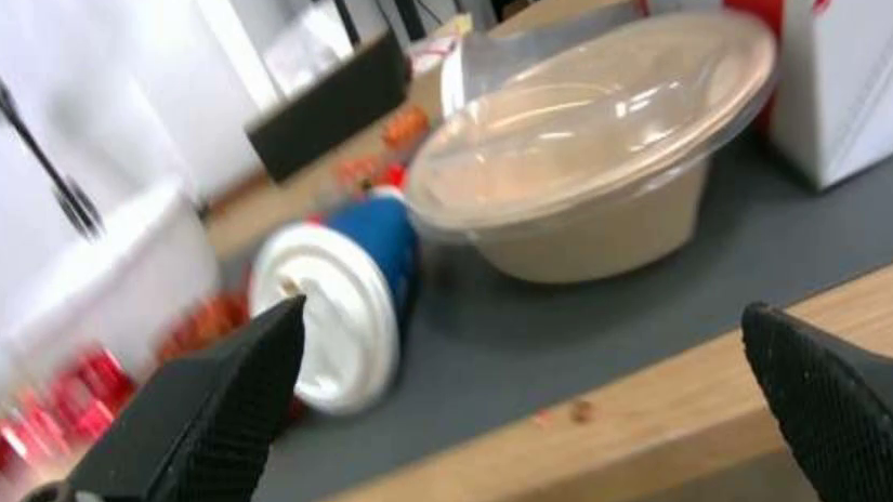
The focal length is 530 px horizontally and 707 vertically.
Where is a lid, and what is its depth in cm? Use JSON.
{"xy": [632, 103], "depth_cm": 24.8}
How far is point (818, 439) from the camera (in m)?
0.094
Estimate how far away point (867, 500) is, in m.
0.082
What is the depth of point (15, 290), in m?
1.047
